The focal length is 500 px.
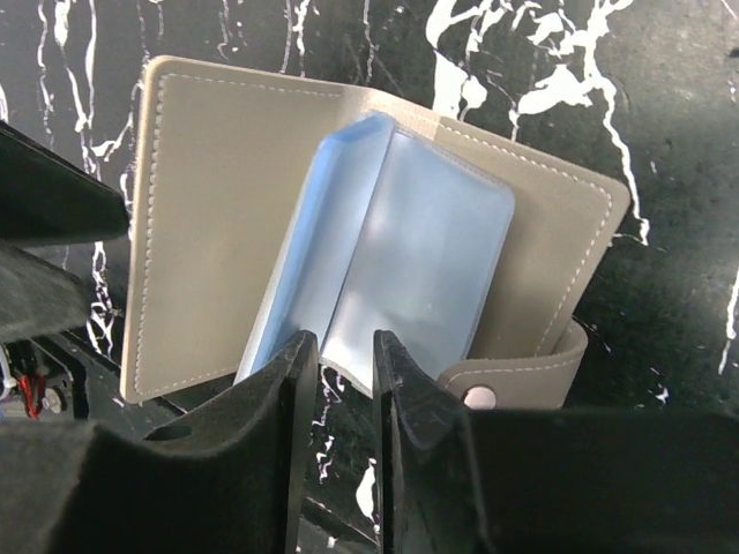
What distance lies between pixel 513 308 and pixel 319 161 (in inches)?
2.91

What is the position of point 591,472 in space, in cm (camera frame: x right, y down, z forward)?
(1.4, 1.2, 3.1)

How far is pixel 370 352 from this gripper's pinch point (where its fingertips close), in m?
0.011

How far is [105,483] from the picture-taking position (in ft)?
0.130

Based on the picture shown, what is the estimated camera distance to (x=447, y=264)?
0.145m

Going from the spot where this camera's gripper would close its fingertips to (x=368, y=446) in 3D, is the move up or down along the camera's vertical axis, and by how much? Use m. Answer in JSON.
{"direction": "down", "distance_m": 0.050}

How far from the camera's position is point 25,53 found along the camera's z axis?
0.277 meters

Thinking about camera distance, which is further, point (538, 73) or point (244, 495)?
point (538, 73)

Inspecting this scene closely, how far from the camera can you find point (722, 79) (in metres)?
0.117

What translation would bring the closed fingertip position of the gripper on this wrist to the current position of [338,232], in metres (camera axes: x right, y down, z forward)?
(0.000, -0.032, -0.008)

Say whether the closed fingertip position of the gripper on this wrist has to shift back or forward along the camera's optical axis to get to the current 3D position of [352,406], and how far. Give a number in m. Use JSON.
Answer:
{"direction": "forward", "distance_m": 0.056}

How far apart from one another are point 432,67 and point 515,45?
2.6 centimetres

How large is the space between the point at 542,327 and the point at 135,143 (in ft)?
0.676

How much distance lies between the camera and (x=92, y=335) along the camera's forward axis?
310mm

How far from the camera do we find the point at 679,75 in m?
0.121

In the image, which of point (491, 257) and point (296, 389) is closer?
point (296, 389)

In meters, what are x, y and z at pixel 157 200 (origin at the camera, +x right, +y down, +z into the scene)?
(-0.054, -0.020, 0.127)

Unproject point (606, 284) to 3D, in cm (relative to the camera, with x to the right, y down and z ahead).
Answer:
(6.7, 0.2, 14.1)

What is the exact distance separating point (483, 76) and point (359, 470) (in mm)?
159

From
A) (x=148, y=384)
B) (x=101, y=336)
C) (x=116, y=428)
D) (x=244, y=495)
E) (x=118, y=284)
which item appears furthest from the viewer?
(x=116, y=428)

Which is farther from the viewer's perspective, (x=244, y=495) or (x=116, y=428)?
(x=116, y=428)

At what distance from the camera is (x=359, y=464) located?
0.210 meters

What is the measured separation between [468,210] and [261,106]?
0.064 metres

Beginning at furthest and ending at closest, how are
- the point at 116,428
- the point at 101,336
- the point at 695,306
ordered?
the point at 116,428 → the point at 101,336 → the point at 695,306

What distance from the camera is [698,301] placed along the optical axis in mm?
130

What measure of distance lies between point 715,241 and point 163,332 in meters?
0.152

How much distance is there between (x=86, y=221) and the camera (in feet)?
0.520
